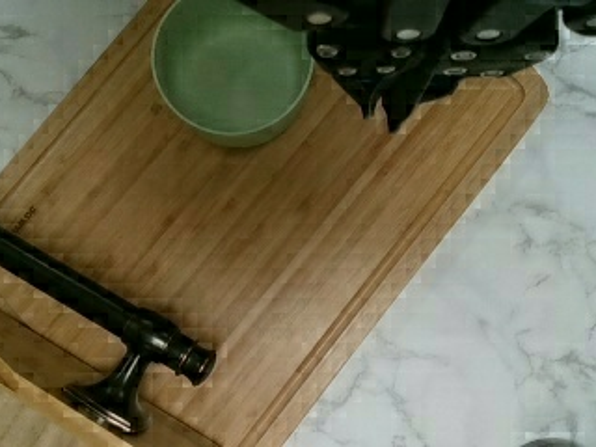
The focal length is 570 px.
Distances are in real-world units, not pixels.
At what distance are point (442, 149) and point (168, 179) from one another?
0.690 feet

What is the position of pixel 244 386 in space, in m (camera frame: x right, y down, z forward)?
(-0.039, 0.119, 0.420)

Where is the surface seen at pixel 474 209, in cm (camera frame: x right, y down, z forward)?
(13.4, -1.1, 44.4)

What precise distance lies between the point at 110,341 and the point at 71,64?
0.759 ft

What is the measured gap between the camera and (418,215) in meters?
0.434

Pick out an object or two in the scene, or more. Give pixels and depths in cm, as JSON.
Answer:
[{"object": "wooden cutting board", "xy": [243, 243], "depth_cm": 43.1}, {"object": "green bowl", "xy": [231, 71], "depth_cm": 44.6}]

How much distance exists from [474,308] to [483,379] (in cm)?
5.1

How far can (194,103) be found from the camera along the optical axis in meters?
0.443

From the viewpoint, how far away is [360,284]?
42.8 cm

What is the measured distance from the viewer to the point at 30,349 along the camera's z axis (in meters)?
0.374

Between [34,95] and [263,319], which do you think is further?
[34,95]

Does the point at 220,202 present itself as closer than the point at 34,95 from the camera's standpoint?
Yes

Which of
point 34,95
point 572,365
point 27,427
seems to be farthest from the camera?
point 34,95

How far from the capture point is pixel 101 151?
1.450 feet

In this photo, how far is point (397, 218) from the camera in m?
0.434

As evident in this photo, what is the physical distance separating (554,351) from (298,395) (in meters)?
0.191

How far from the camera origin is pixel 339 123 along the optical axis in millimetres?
443

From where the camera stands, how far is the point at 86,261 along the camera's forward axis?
43.0 centimetres
